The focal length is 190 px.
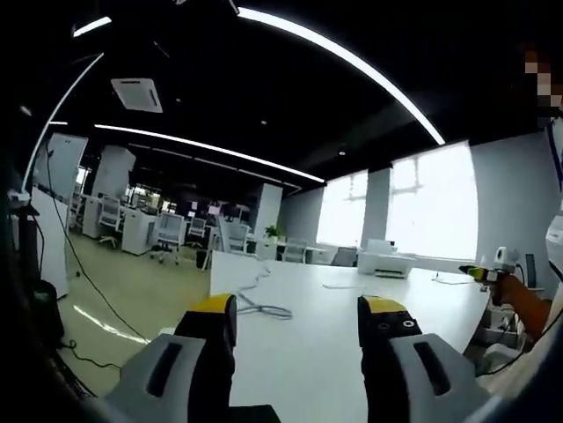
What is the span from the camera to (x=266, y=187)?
593.0cm

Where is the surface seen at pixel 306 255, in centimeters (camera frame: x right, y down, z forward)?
(25.9, 90.0, 372.7)

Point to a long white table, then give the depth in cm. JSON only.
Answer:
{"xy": [334, 335], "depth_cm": 29.6}

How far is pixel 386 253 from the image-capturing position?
4.690 ft

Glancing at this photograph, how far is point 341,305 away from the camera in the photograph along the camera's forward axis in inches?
19.47

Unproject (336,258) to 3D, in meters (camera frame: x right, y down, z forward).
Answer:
(0.765, 0.850, 3.190)

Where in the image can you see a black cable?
[82, 269]

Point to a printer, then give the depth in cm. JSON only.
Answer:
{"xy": [387, 262], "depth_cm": 119.8}

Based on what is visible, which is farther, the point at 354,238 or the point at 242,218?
the point at 242,218

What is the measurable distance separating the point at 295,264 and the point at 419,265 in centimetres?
224.8

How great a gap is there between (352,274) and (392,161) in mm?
2880

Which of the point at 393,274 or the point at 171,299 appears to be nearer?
the point at 393,274

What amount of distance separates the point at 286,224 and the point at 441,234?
506.1cm

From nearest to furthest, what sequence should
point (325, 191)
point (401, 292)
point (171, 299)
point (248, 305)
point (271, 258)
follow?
point (248, 305)
point (401, 292)
point (171, 299)
point (271, 258)
point (325, 191)

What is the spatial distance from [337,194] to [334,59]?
3429 mm

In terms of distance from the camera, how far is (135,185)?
12.759 ft

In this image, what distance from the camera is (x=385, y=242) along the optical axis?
1.51m

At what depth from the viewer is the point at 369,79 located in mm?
1676

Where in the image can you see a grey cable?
(259, 306)

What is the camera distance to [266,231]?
4.06 meters

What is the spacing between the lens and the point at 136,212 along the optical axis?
2.35 metres
